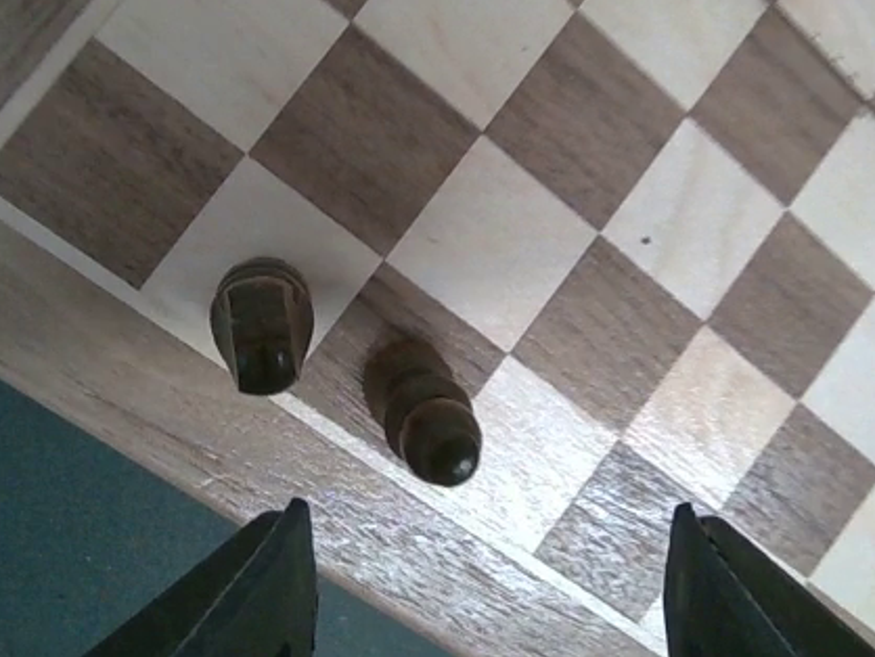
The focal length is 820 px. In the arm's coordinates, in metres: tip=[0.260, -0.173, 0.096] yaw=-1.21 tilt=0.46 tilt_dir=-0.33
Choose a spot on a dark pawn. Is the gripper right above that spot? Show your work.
Dark pawn: pixel (423, 409)
Where the gripper would land: (447, 489)
Gap right in the image ≈ -0.001 m
Gap up in the image ≈ 0.009 m
Image right, in the arm's axes = (cos(yaw), sin(yaw)) = (cos(-1.21), sin(-1.21)) = (0.353, -0.936)
Image up, in the arm's axes = (-sin(yaw), cos(yaw)) = (0.936, 0.353)
Move = gap right × image right + gap up × image up = -0.001 × (0.353, -0.936) + 0.009 × (0.936, 0.353) = (0.008, 0.004) m
New position = tip + move = (0.260, -0.173) + (0.008, 0.004) = (0.268, -0.169) m
Length of the move = √(0.008² + 0.004²) = 0.009 m
Lined up (within 0.02 m)? 0.009 < 0.02, so yes
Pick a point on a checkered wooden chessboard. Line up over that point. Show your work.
Checkered wooden chessboard: pixel (710, 95)
Where the gripper would land: (447, 489)
Gap right in the image ≈ 0.063 m
Gap up in the image ≈ 0.062 m
Image right, in the arm's axes = (cos(yaw), sin(yaw)) = (cos(-1.21), sin(-1.21)) = (0.353, -0.936)
Image up, in the arm's axes = (-sin(yaw), cos(yaw)) = (0.936, 0.353)
Move = gap right × image right + gap up × image up = 0.063 × (0.353, -0.936) + 0.062 × (0.936, 0.353) = (0.080, -0.037) m
New position = tip + move = (0.260, -0.173) + (0.080, -0.037) = (0.340, -0.210) m
Length of the move = √(0.080² + (-0.037)²) = 0.088 m
Lined up already (within 0.02 m)? 0.088 ≥ 0.02, so no
